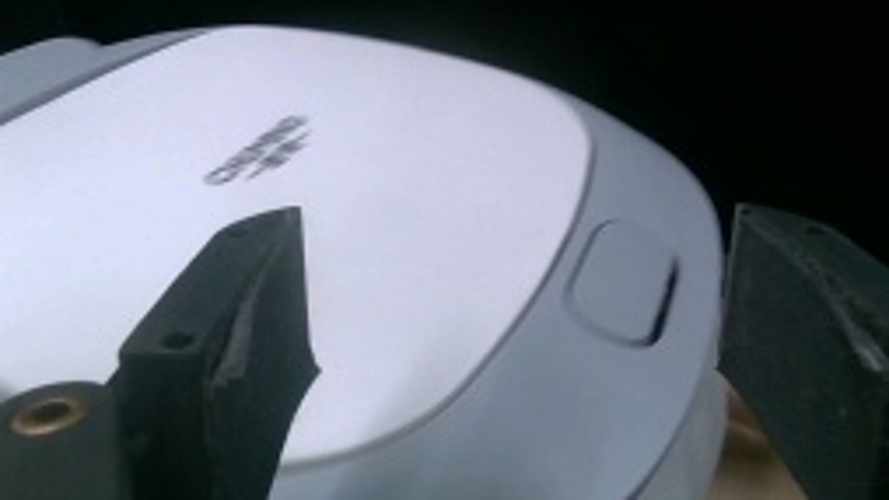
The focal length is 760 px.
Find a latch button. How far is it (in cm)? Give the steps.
Position in the image: (624, 281)
Edges: (579, 267), (669, 296)
Span in pixels = sqrt((669 - 579)^2 + (296 - 267)^2) = 95 px
Real span: about 2.1 cm
Depth = focal length * real span / span in pixels = 760 * 2.1 / 95 = 16.8 cm
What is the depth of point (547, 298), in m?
0.17
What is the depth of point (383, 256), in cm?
17.4
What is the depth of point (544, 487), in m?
0.13
